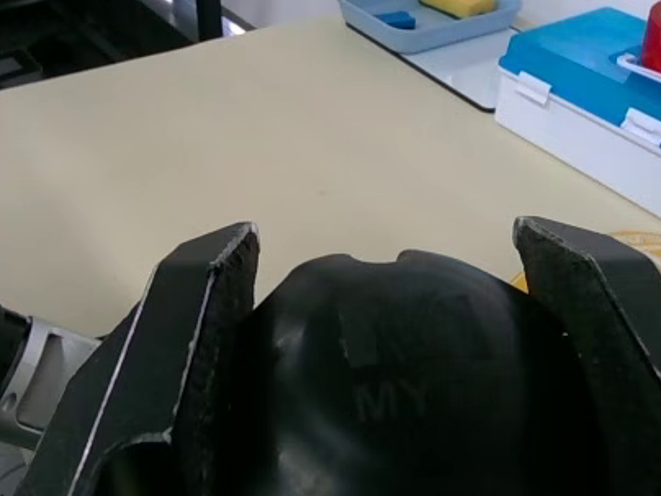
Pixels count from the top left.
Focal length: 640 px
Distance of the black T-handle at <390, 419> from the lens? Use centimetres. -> 6.6
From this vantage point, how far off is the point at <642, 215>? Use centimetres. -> 59.4
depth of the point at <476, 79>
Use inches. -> 30.8
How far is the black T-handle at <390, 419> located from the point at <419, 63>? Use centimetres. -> 79.3
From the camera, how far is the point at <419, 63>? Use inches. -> 31.9
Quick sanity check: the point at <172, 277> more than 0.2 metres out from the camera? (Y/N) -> N.
